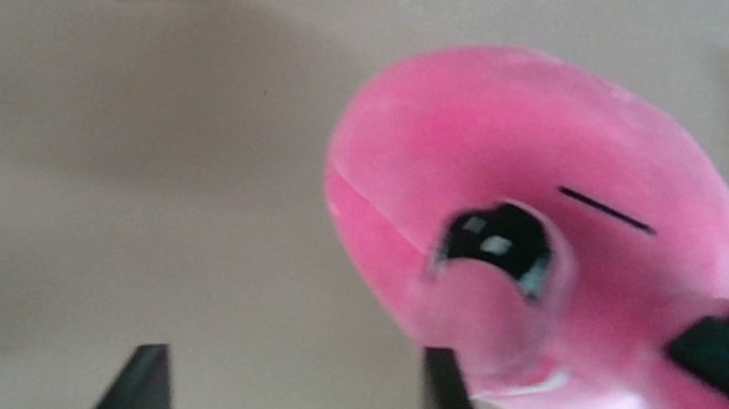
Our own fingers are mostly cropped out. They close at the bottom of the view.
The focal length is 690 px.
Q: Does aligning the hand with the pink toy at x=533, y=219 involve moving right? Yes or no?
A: yes
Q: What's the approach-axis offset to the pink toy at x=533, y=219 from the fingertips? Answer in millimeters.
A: Close to 127 mm.
